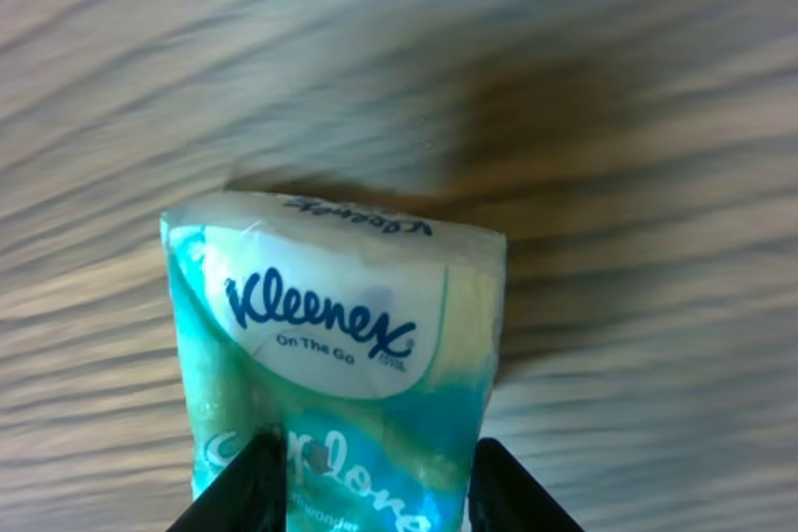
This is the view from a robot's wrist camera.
on the wrist cam picture how far up or down is the Kleenex tissue pack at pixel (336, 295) from where the fingers aim
Answer:
up by 1.3 inches
My fingers vs the Kleenex tissue pack: how far apart, left to right?
Answer:
left by 0.3 inches
